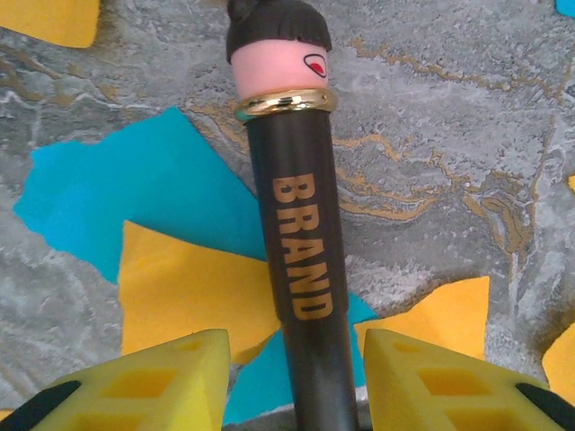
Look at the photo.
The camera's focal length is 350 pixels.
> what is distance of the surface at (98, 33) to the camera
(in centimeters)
The surface at (98, 33) sits about 11.3 cm away.
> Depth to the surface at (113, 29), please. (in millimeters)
113 mm or so.
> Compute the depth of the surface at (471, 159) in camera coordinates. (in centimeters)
Roughly 12.0 cm.
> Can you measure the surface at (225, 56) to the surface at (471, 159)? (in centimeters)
9.0 cm or so.
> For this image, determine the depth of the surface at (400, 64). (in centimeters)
Close to 11.7 cm.
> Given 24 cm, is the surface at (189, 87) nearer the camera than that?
Yep.
